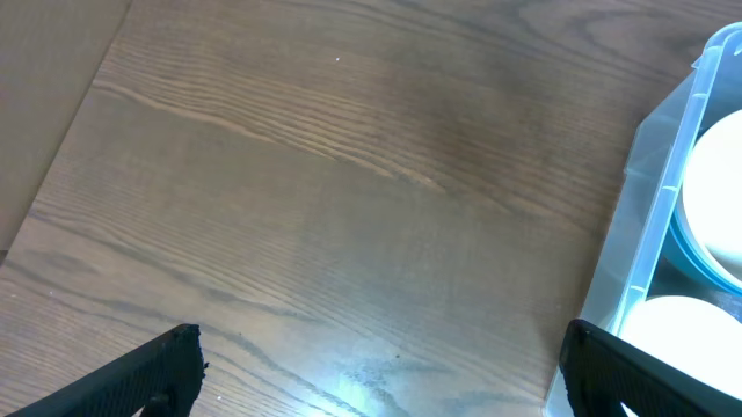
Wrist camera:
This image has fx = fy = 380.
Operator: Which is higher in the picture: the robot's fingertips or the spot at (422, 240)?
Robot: the spot at (422, 240)
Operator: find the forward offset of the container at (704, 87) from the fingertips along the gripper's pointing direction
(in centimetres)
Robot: 21.0 cm
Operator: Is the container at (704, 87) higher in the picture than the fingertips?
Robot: yes
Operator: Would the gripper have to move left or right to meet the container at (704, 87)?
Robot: right
